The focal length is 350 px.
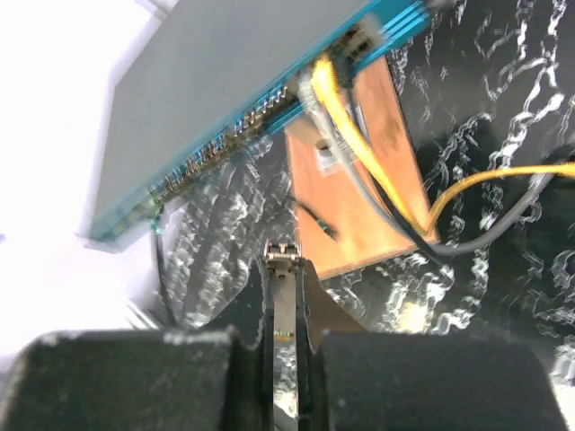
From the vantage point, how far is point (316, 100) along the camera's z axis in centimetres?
23.9

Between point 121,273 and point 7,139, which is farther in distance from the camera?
point 121,273

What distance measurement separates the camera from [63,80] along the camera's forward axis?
0.732 metres

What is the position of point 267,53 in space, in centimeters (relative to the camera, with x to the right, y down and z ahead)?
(-1.8, -12.8, 27.1)

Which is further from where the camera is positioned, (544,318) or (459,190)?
(459,190)

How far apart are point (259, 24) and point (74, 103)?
2.117 feet

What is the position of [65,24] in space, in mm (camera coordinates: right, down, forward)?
(-465, -400, 715)

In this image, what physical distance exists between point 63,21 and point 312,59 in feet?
2.406

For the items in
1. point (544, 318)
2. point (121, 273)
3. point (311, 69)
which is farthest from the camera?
point (121, 273)

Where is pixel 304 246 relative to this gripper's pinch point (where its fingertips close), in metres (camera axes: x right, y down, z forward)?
(0.024, 0.027, 0.454)

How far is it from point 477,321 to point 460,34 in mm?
420

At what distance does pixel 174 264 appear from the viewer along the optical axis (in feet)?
2.902

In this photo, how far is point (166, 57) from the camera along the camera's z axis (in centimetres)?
43.3

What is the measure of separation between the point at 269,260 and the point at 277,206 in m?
0.562

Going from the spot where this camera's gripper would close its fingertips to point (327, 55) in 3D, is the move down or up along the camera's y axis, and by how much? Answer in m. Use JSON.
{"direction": "up", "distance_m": 0.131}

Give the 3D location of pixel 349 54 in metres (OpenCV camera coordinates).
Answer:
(0.039, -0.112, 0.237)

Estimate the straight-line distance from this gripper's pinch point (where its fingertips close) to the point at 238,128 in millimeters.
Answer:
172

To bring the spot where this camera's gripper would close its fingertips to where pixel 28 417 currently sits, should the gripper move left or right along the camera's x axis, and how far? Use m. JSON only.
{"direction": "left", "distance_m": 0.020}

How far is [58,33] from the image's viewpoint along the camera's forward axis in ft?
2.335

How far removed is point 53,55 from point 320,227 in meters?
0.652

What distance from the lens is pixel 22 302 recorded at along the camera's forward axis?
759 mm

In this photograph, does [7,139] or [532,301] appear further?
[7,139]

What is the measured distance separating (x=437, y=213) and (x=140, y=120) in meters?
0.405

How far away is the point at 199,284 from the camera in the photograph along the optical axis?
31.20 inches

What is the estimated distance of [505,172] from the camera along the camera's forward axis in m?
0.432

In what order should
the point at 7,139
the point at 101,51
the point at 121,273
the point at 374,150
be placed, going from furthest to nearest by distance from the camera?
the point at 121,273, the point at 101,51, the point at 7,139, the point at 374,150

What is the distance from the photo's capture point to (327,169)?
0.612 m
